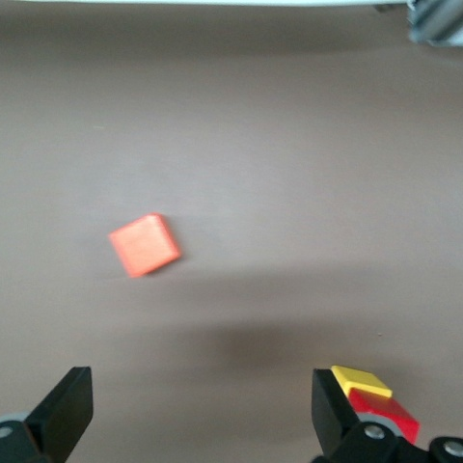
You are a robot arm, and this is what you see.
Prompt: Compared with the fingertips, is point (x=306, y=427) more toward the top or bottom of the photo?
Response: Bottom

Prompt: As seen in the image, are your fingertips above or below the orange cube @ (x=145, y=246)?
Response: Below

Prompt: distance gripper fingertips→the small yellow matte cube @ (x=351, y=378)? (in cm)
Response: 28.7 cm

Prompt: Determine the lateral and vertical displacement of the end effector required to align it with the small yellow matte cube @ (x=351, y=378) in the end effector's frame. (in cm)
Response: Right by 14.3 cm, down by 11.0 cm

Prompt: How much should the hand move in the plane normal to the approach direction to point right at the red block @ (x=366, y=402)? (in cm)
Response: Right by 14.3 cm, down by 11.4 cm

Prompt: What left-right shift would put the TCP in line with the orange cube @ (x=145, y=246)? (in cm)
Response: Left by 7.0 cm

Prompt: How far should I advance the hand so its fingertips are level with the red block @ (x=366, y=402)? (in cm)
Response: 18.2 cm

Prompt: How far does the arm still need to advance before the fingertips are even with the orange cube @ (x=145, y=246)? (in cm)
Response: 20.5 cm

